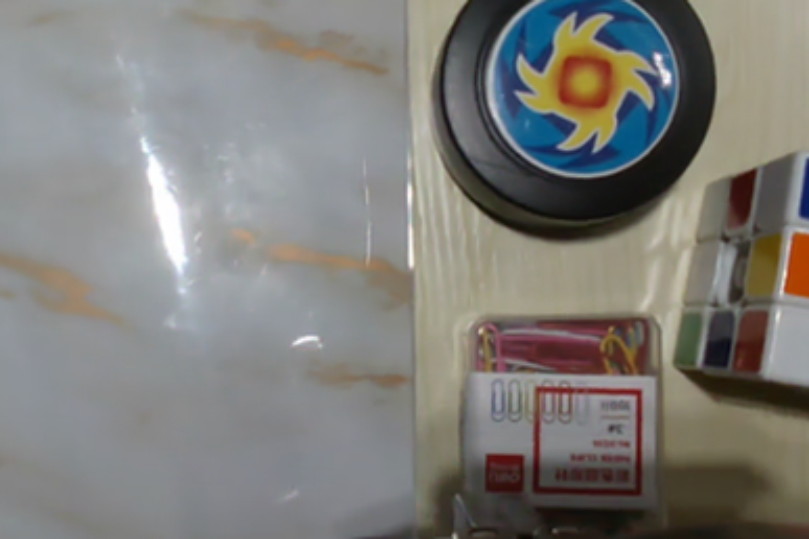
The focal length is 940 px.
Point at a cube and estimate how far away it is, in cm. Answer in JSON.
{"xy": [801, 262], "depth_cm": 22.4}
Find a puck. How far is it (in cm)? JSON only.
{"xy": [573, 88], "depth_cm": 24.7}
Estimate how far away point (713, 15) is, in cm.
28.0
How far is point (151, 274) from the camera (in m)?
0.406
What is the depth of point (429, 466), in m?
0.275
